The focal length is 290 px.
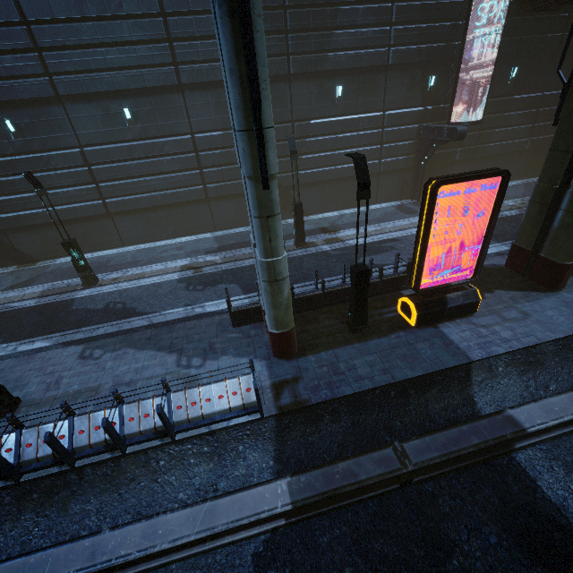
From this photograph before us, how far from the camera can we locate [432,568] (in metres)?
5.74

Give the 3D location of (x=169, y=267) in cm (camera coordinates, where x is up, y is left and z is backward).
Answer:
(106, 645, -1583)

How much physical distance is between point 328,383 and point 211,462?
12.2 ft

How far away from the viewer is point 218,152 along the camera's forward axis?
17.2m

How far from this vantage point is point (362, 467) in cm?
673

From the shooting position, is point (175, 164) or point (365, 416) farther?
point (175, 164)

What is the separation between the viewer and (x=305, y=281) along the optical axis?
43.3ft

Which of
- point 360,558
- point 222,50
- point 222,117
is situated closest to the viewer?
point 222,50

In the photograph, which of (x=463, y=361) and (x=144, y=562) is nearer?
(x=144, y=562)

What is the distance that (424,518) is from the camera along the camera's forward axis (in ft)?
21.0

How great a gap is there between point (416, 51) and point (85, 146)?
19.8m

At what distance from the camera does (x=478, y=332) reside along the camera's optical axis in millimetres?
9523

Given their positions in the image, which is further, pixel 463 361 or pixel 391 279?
pixel 391 279

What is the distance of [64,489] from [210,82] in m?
18.1

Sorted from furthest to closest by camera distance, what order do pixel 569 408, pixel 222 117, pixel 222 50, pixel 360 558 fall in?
pixel 222 117 > pixel 569 408 > pixel 360 558 > pixel 222 50

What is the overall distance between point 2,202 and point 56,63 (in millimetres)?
8110

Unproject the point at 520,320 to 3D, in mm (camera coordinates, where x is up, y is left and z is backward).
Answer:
(-1179, -8006, -9797)

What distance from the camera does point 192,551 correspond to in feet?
20.1

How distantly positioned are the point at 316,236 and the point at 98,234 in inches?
544

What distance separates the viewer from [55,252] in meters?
18.2

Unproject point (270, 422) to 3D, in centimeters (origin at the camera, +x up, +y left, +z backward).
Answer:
(-366, 42, -774)

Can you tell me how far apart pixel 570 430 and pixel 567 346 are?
2858 mm

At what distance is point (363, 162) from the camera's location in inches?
297
